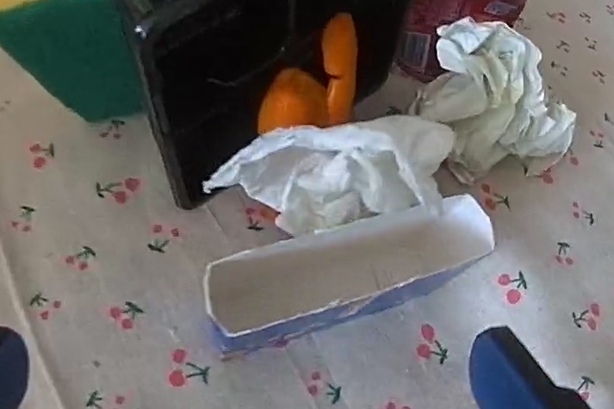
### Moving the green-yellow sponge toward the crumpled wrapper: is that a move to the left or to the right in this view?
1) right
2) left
1

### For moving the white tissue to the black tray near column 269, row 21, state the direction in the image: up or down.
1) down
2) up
2

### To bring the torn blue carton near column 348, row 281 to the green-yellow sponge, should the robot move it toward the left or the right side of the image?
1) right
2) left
2

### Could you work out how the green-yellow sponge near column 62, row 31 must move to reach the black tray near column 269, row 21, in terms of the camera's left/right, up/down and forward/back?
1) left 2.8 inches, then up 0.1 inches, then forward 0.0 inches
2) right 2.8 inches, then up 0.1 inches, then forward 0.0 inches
2

